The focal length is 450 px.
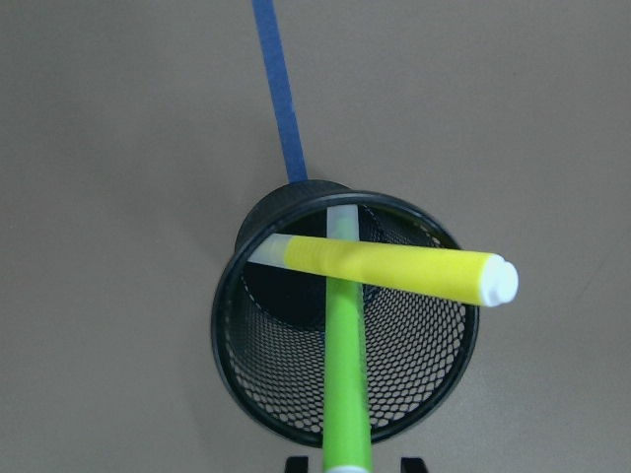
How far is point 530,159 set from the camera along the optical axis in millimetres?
246

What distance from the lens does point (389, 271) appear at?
15.1cm

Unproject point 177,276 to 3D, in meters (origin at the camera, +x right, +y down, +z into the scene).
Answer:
(-0.071, 0.021, 0.234)

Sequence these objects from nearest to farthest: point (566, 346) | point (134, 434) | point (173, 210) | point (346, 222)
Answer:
point (346, 222), point (173, 210), point (134, 434), point (566, 346)

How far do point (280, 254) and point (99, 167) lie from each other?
0.327 feet

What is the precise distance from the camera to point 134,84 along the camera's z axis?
0.700ft

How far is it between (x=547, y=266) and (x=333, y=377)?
0.557ft

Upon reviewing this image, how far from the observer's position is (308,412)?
171 millimetres

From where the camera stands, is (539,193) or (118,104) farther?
(539,193)

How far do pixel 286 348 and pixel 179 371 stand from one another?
68mm

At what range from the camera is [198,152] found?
22.3 cm

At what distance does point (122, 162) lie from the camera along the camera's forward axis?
0.219 m

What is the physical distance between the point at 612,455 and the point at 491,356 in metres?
0.118

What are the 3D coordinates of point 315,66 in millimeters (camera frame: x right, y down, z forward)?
(0, -82, 223)

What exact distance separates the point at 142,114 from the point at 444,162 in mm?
153

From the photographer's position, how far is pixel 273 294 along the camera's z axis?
23.5 cm

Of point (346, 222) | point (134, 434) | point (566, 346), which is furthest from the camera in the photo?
point (566, 346)

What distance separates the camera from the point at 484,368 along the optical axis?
268mm

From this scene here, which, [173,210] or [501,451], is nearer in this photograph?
[173,210]

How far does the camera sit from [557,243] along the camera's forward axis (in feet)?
0.848

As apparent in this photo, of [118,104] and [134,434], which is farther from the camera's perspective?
[134,434]

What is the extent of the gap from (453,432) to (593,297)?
116 mm

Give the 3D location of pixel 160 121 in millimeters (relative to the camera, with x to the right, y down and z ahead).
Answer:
(-74, -54, 218)
